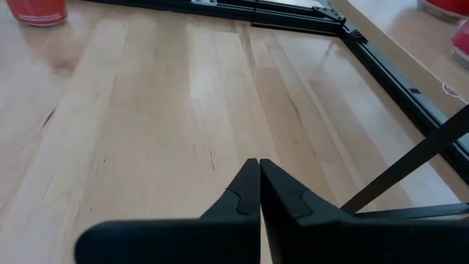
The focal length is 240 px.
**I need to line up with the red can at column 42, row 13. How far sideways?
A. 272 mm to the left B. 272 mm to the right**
A.

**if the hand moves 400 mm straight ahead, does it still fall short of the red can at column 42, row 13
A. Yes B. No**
B.

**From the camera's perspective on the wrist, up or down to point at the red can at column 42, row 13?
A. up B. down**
A.

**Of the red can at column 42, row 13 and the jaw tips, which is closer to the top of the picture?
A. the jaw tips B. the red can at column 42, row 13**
B.

